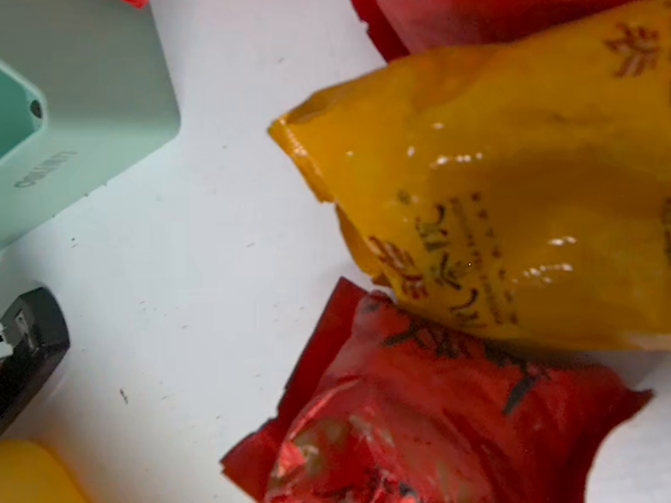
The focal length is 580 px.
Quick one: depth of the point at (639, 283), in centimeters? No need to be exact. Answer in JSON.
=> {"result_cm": 9}
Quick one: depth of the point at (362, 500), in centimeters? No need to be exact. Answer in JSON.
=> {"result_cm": 12}
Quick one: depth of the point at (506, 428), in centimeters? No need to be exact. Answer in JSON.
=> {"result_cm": 10}
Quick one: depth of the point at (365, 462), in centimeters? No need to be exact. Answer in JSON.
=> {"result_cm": 12}
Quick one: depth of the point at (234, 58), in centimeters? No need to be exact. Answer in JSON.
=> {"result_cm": 18}
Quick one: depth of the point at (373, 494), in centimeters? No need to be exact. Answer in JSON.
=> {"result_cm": 12}
